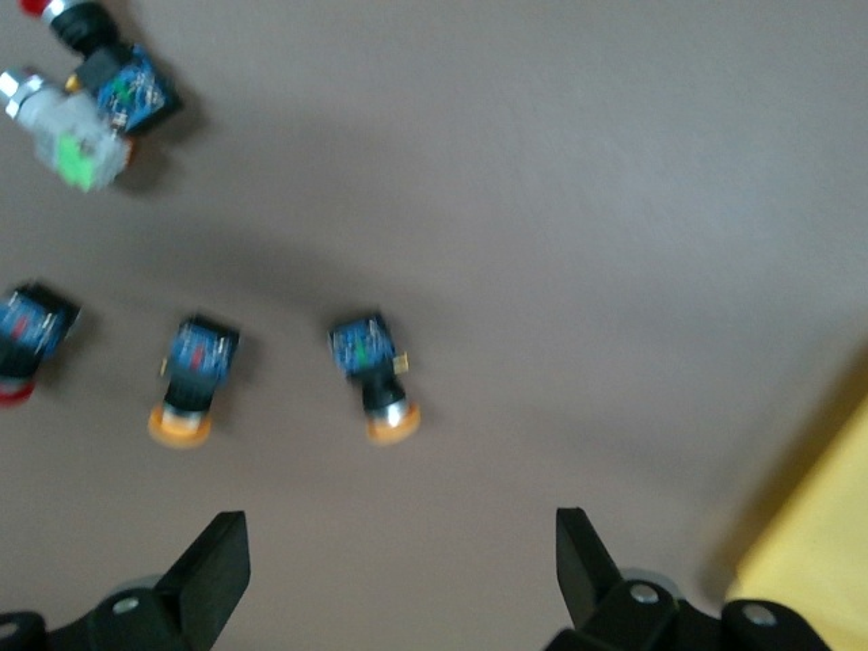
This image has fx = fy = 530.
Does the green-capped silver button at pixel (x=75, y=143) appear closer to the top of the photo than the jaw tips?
Yes.
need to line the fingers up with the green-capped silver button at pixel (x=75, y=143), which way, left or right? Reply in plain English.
Horizontally, the green-capped silver button at pixel (x=75, y=143) is offset from the gripper to the left.
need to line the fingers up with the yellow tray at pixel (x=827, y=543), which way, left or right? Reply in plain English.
Horizontally, the yellow tray at pixel (x=827, y=543) is offset from the gripper to the right.
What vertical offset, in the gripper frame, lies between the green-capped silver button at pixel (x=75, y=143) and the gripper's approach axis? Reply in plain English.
In the gripper's frame, the green-capped silver button at pixel (x=75, y=143) sits relative to its pointing line, up or down, at 0.144 meters up.
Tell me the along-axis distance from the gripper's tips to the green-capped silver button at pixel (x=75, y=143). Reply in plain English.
Along the gripper's pointing direction, the green-capped silver button at pixel (x=75, y=143) lies ahead of the fingertips by 0.132 meters.
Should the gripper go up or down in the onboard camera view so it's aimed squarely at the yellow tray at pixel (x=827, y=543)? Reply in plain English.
For pointing at the yellow tray at pixel (x=827, y=543), the required shift in the wrist image is down.
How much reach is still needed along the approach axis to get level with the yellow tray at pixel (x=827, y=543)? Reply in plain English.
The forward offset of the yellow tray at pixel (x=827, y=543) from the gripper's fingertips along the gripper's pointing direction is 0.218 meters.
